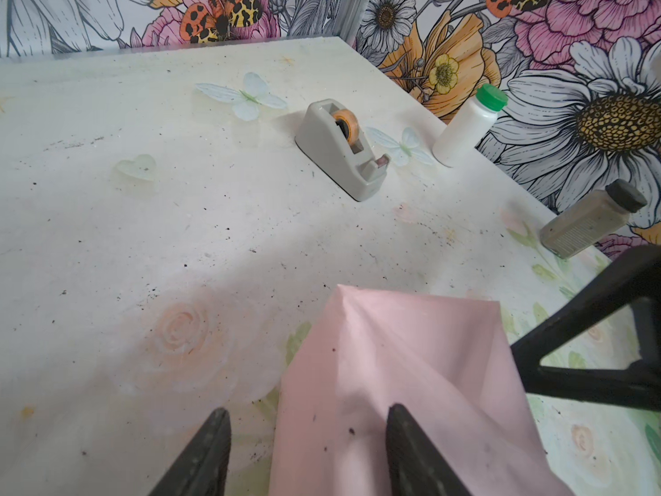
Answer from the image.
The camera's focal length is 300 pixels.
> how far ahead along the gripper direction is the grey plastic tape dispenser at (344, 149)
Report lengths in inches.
11.7 in
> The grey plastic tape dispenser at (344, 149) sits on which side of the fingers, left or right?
Right
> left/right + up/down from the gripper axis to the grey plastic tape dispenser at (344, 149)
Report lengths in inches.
1.7 in right; 1.3 in up
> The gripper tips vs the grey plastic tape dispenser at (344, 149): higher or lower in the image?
Lower
